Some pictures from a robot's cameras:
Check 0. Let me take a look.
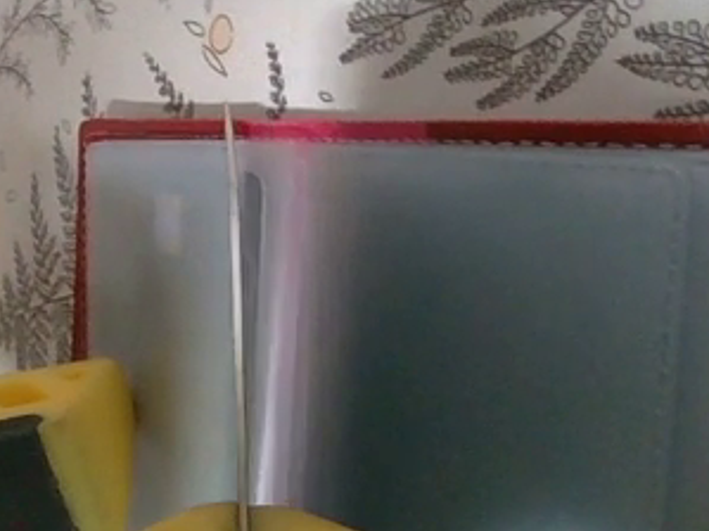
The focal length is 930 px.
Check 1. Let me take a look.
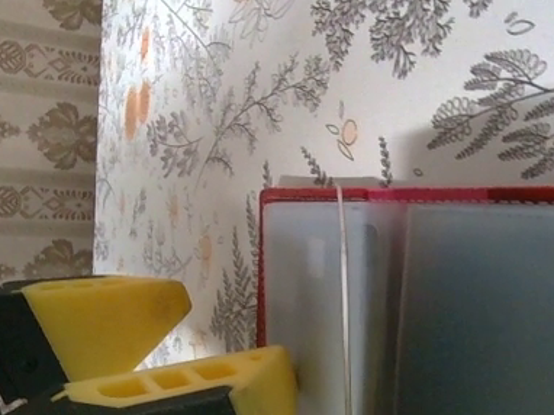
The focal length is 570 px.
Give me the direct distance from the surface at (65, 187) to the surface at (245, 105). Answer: Roughly 44.3 cm
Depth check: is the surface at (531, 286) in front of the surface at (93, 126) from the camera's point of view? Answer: Yes
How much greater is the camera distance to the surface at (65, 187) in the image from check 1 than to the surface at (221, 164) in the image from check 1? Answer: Roughly 36.7 cm
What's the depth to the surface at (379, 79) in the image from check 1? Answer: Roughly 14.9 cm
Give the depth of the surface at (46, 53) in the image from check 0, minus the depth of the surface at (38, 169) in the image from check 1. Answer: -38.2 cm
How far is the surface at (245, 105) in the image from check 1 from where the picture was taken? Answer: Roughly 23.1 cm
